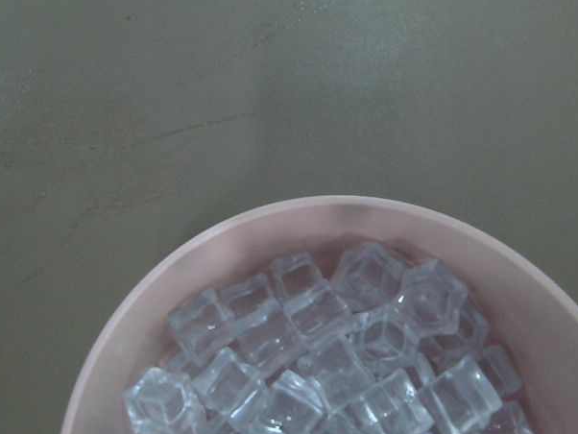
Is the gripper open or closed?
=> The gripper isn't visible, so I can't tell.
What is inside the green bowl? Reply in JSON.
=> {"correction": "the bowl is pink, not green", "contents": "clear cubes"}
Estimate the real-world distance between pixel (23, 69) and the ice at (331, 368). A rough figure will do. Tell me briefly.
=> Looks like 290 millimetres.
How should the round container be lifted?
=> Keep it level, avoid spilling
Is the ice at (331, 368) in front of pixel (288, 77), as seen from the camera? Return a boolean.
=> true
Quick one: depth of pixel (23, 69)? A rough figure will do. Answer in a sentence.
=> It's about 308 millimetres away.
